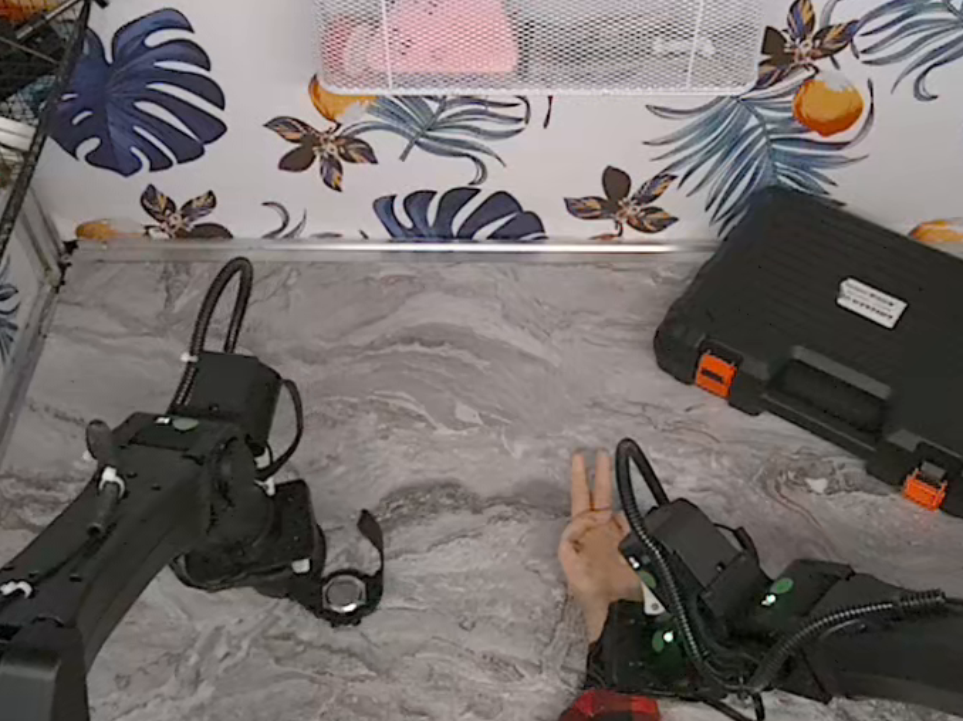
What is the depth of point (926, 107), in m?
1.132
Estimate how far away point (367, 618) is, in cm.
94.8
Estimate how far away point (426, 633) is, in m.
0.945
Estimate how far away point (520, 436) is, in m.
1.084
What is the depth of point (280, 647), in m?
0.936
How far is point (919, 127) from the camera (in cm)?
114.3
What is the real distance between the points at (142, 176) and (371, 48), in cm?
42.7
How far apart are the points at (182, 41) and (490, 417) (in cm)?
49.0
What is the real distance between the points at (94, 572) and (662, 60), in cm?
63.7
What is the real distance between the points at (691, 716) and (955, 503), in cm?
32.7
